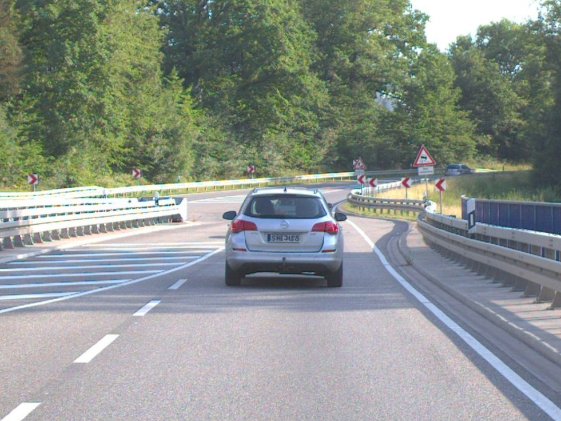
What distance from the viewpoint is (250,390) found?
576 inches

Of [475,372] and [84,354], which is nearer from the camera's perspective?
[475,372]

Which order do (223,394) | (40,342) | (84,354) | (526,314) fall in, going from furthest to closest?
(526,314) > (40,342) > (84,354) > (223,394)

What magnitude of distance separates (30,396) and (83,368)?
2217 mm

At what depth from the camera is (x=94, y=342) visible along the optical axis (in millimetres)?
18794

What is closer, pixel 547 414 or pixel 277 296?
pixel 547 414

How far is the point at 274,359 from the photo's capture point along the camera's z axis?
17.1 metres

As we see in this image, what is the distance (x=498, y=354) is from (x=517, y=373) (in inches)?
74.7

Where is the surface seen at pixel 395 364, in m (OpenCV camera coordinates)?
(1.00, 1.32, 16.97)

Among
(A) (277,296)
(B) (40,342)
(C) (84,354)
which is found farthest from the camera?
(A) (277,296)

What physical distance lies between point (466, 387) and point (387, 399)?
3.95 feet

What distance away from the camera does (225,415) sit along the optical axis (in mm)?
13019

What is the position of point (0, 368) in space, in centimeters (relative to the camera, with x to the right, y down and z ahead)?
(-228, 128, 1604)

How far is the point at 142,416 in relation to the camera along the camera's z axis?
12841mm

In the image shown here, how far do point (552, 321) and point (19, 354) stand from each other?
6.47m

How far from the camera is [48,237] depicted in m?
45.4

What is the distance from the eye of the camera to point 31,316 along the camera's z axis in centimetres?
2242

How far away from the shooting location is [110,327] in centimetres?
2062

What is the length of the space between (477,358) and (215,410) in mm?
4750

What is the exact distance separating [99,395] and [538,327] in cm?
740

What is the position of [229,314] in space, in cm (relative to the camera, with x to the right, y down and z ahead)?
(-61, 122, 2310)

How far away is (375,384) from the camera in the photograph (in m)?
15.2

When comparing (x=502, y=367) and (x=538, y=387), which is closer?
(x=538, y=387)
